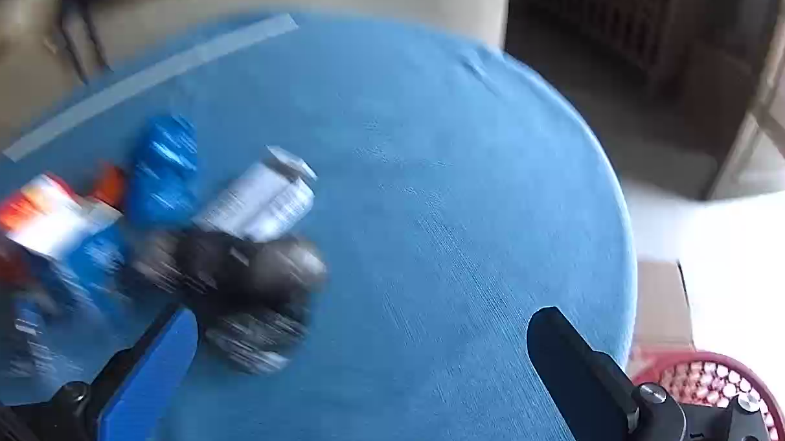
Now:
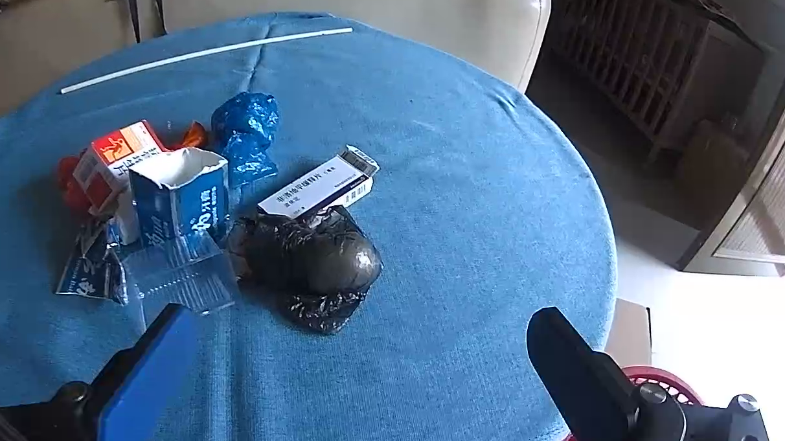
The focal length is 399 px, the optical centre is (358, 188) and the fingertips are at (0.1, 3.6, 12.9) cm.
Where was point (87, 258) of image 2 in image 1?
[19, 332]
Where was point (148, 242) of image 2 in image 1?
[67, 310]
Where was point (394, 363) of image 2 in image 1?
[342, 424]
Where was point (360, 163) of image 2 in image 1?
[285, 168]
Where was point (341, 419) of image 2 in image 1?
out of view
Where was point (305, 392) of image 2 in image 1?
out of view
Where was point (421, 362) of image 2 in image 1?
[377, 418]
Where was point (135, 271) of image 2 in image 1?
[60, 341]
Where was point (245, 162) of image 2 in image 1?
[164, 199]
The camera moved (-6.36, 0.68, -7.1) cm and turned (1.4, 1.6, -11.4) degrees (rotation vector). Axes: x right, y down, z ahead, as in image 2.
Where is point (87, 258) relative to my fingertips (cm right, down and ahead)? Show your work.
In image 1: (19, 332)
Lens distortion: too large to triangulate
Estimated depth ≈ 27.0 cm
Right of the camera ≈ -22.5 cm
Down from the camera ≈ 5.7 cm
Offset = (right, down, depth) - fingertips = (-22.5, 5.7, 27.0) - (0.1, 3.6, 12.9) = (-22.6, 2.1, 14.1) cm
Between the fingers? no
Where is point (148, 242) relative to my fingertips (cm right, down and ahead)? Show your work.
In image 1: (67, 310)
Lens distortion: too large to triangulate
Estimated depth ≈ 28.2 cm
Right of the camera ≈ -16.6 cm
Down from the camera ≈ 4.3 cm
Offset = (right, down, depth) - fingertips = (-16.6, 4.3, 28.2) - (0.1, 3.6, 12.9) = (-16.7, 0.7, 15.3) cm
Between the fingers? no
